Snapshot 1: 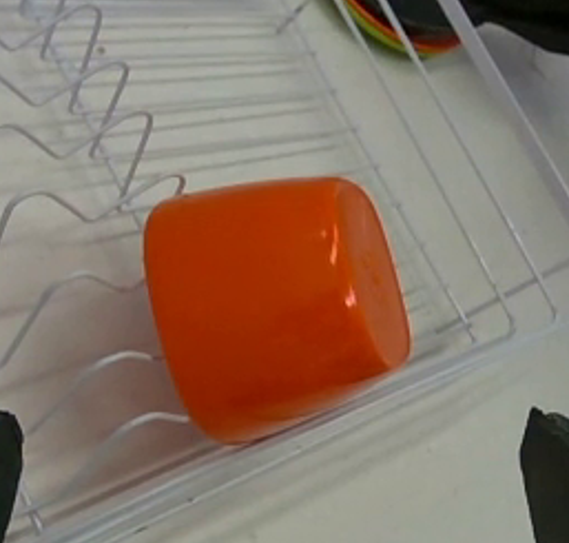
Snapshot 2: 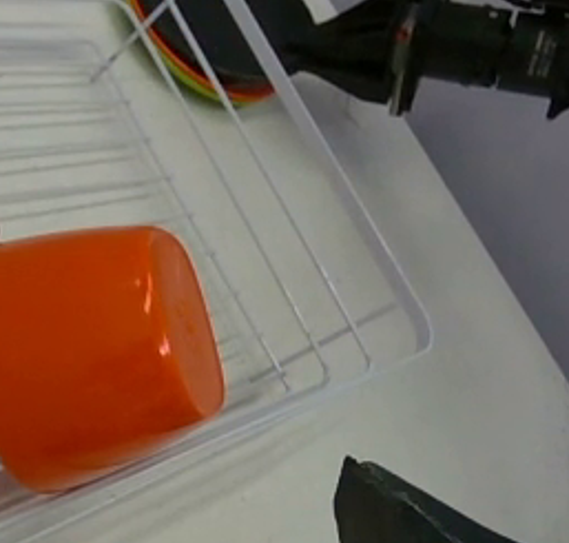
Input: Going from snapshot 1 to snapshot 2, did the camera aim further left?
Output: no
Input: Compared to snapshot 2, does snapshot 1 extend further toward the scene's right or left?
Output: left
